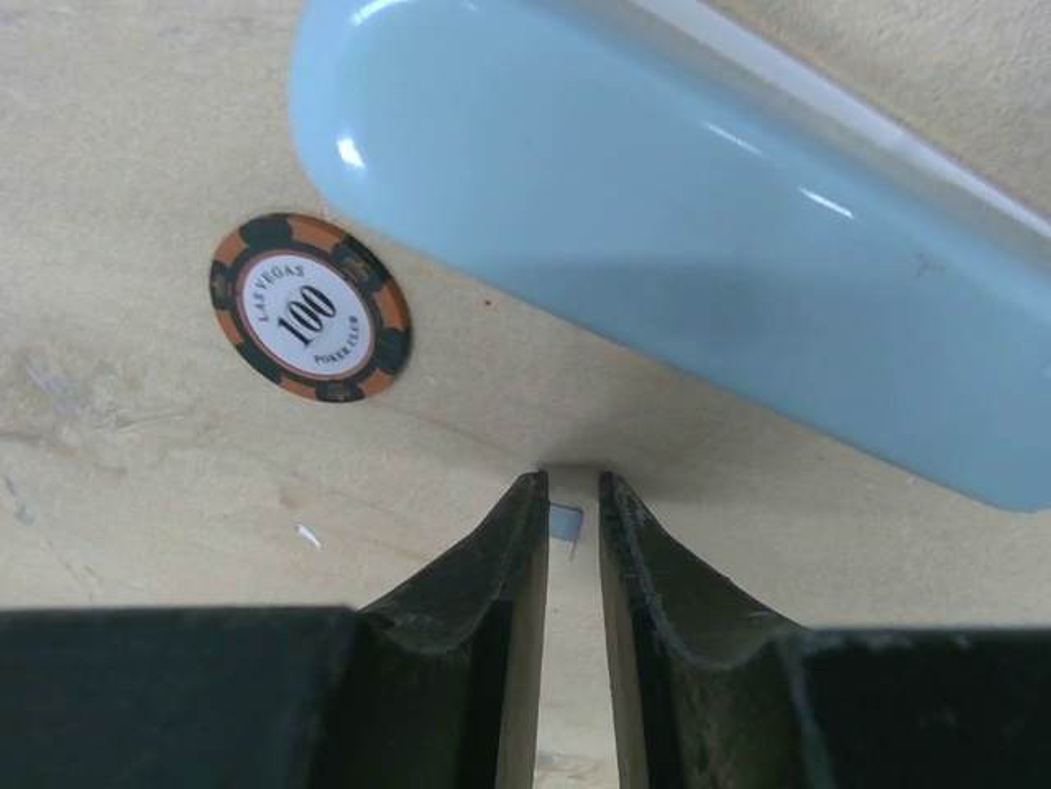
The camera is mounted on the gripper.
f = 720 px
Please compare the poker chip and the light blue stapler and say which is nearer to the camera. The light blue stapler.
